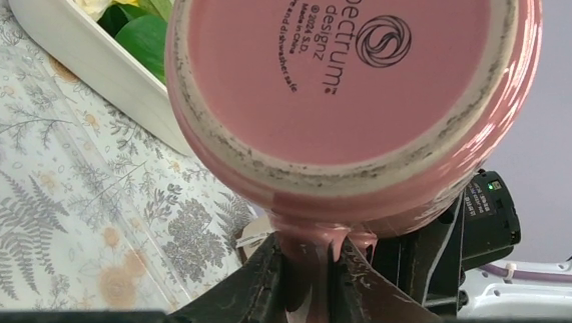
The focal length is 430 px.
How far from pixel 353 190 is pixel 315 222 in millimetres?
18

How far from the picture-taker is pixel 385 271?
219mm

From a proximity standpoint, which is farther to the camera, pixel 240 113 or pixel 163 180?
pixel 163 180

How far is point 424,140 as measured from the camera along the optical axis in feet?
0.27

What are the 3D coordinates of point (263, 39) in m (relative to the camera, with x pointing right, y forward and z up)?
(-0.005, 0.098, 0.027)

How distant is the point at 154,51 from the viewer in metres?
0.55

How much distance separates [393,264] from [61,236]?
0.32m

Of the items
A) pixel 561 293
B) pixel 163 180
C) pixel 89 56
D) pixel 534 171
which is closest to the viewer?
pixel 561 293

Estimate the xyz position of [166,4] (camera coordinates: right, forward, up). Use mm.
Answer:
(-182, 690, 241)

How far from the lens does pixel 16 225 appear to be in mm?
367

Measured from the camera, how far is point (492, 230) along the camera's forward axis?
276 mm

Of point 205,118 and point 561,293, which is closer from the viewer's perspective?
point 205,118

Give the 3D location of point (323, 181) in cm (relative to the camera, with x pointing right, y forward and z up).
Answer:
(0.8, 8.7, -0.4)

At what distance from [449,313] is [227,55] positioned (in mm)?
173

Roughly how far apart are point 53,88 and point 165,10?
25.9cm

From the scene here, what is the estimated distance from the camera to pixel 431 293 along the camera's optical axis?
0.20m

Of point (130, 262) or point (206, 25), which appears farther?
point (130, 262)

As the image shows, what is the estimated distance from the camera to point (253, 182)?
91 mm

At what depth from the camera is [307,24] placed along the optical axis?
0.315 ft

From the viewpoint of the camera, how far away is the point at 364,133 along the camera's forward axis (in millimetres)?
87

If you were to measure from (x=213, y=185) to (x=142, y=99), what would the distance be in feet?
0.66

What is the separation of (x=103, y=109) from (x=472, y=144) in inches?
20.86

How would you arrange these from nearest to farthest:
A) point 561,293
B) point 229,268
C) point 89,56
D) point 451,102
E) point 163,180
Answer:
1. point 451,102
2. point 561,293
3. point 89,56
4. point 163,180
5. point 229,268
